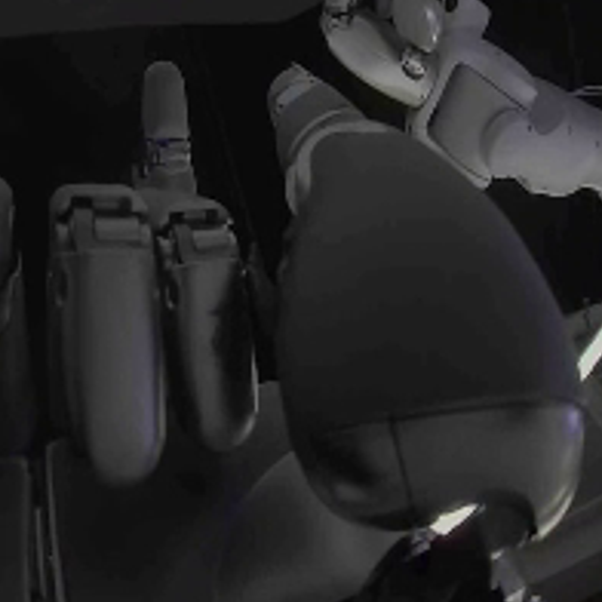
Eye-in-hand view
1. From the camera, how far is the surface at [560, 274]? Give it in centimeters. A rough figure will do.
125 centimeters.
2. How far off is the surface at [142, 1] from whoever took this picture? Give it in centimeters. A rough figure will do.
36 centimeters.
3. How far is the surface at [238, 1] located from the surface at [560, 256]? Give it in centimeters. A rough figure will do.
121 centimeters.
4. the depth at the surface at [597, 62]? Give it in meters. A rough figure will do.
1.03 meters.
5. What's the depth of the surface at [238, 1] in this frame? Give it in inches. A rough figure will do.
20 inches.
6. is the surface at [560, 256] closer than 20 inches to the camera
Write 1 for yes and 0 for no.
0
